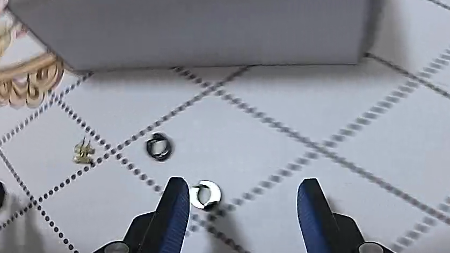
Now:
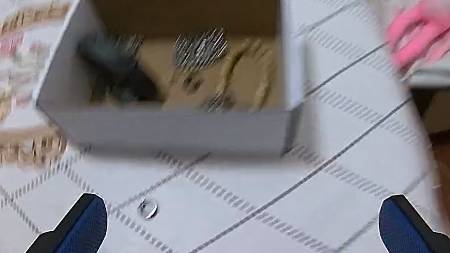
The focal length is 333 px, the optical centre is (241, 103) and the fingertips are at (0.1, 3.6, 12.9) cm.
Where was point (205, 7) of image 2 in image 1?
out of view
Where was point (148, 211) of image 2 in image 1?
[161, 148]
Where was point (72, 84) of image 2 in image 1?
out of view
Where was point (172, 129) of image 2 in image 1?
[195, 14]
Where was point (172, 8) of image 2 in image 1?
out of view
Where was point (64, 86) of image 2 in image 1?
out of view
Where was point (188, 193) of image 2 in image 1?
[221, 120]
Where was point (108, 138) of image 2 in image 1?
[111, 56]
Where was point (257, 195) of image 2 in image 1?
[324, 121]
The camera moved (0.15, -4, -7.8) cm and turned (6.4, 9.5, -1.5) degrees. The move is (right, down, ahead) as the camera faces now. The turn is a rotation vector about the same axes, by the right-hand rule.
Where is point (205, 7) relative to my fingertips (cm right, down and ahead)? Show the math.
Same point in image 1: out of view, so can't triangulate
Estimated depth ≈ 27.5 cm
Right of the camera ≈ -3.1 cm
Down from the camera ≈ -8.2 cm
Offset = (right, down, depth) - fingertips = (-3.1, -8.2, 27.5) - (0.1, 3.6, 12.9) = (-3.2, -11.8, 14.6) cm
Would closing now pinch that exact spot? no
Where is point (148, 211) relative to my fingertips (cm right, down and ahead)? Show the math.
Same point in image 1: (161, 148)
Lens distortion: too large to triangulate
Estimated depth ≈ 22.8 cm
Right of the camera ≈ -6.9 cm
Down from the camera ≈ 7.9 cm
Offset = (right, down, depth) - fingertips = (-6.9, 7.9, 22.8) - (0.1, 3.6, 12.9) = (-7.0, 4.3, 9.9) cm
Would closing now pinch that exact spot? no
